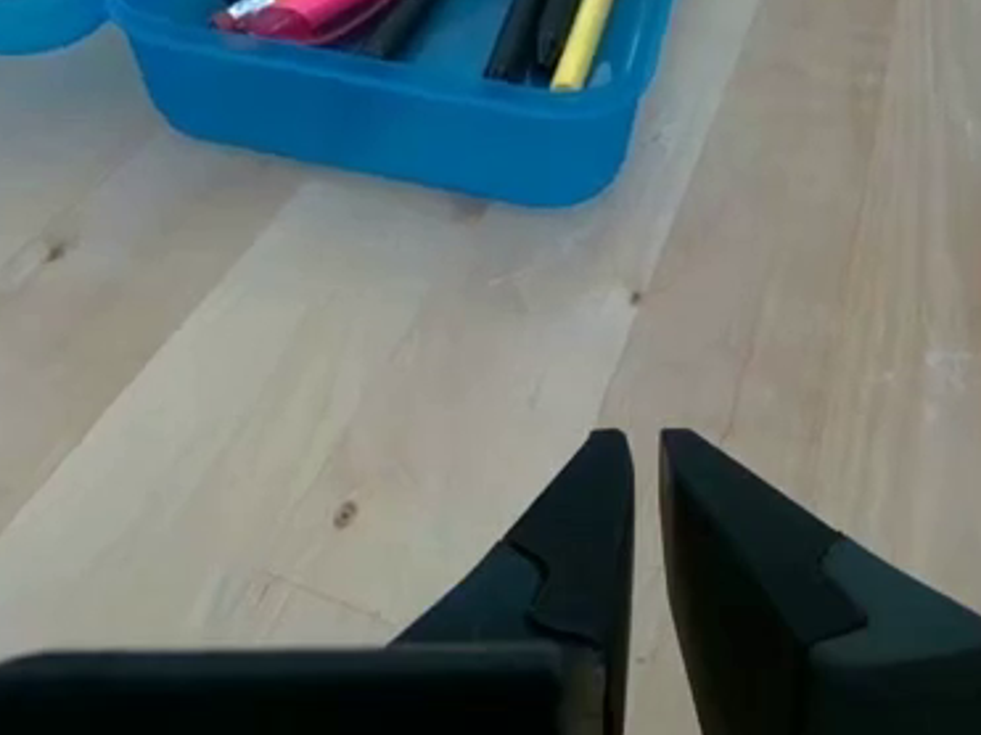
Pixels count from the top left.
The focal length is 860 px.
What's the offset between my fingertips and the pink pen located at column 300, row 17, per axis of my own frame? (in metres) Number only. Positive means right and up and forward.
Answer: (-0.084, 0.050, 0.159)
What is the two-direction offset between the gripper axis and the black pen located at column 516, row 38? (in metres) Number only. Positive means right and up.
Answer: (-0.022, 0.044)
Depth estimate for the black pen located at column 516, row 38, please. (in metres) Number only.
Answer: 0.252
